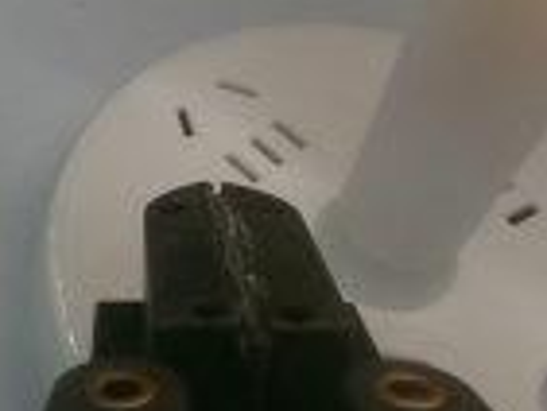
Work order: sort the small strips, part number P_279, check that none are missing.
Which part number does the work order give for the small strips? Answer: The work order gives part number P_279.
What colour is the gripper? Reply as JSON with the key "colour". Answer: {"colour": "black"}
Please report how much more distance separates the camera from the point at (382, 141) than from the point at (482, 5). [mm] Just the number. Answer: 26
Depth reading at the spot at (510, 21)? [mm] Just the number. Answer: 97
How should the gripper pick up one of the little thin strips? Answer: Pinch it gently with the jaw tips
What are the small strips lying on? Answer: The small strips are lying on a round, shallow surface.
What distance is there between the point at (180, 347) and the point at (382, 141)? [mm] Just the number. Answer: 60
